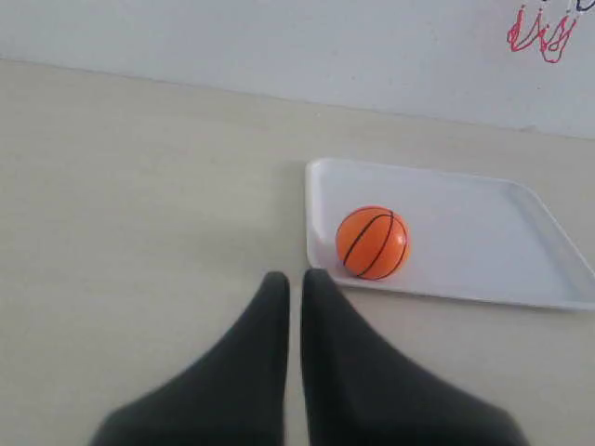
distance the orange ball at <372, 242> to the white tray at <465, 233> (centimetres): 15
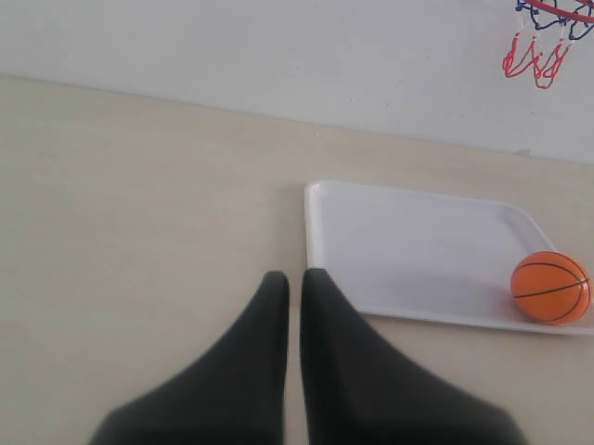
distance the ball at <549, 288> to point <333, 208> (centimetres): 21
